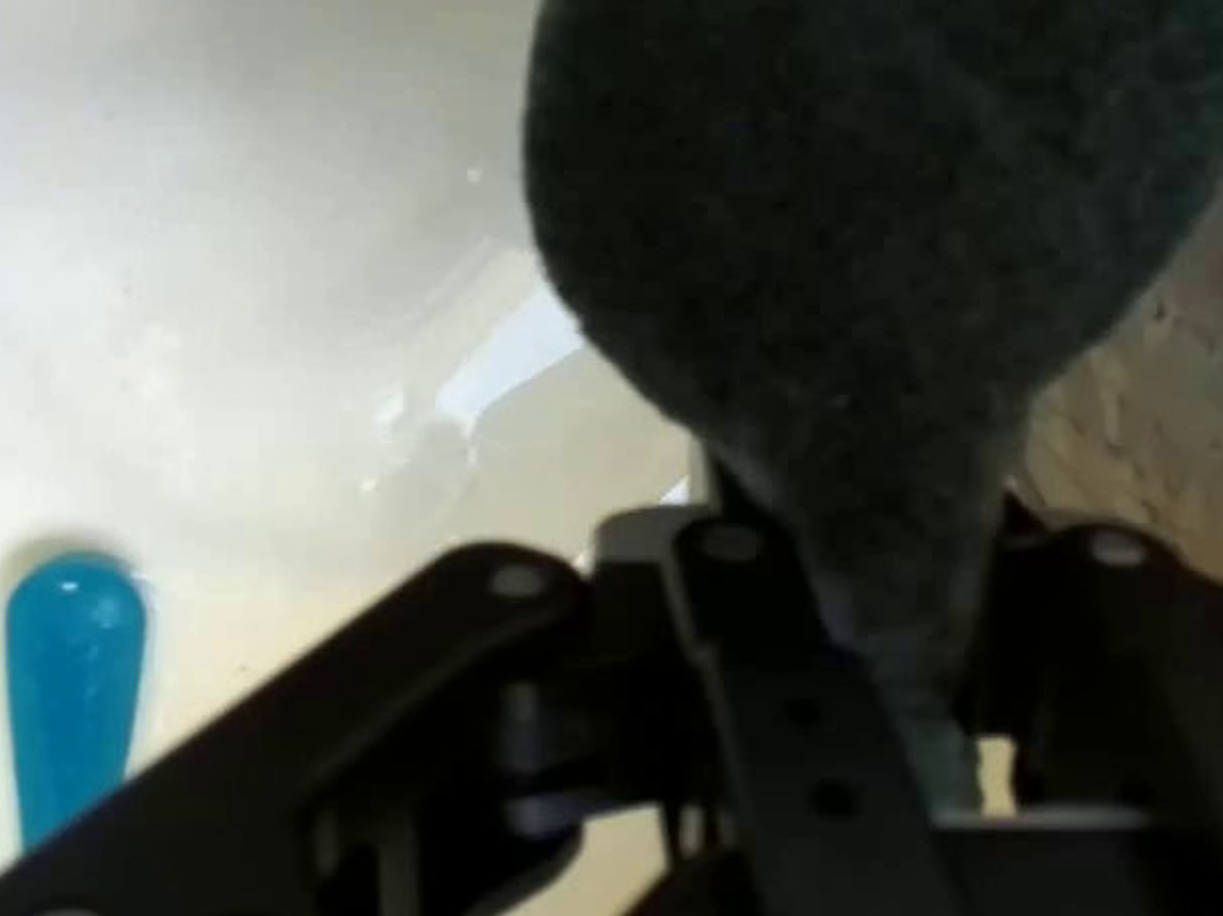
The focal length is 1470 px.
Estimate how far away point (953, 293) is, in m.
0.128
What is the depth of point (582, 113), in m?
0.138
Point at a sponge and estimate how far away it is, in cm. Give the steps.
Location: (909, 67)
Edges: (533, 55), (1095, 340)
Size in the image = sqrt((1095 - 533)^2 + (340 - 55)^2) = 630 px
Physical size: about 5.7 cm
Distance from the camera = focal length * physical size / size in the image = 1470 * 5.7 / 630 = 13.3 cm
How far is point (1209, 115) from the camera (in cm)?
12.6
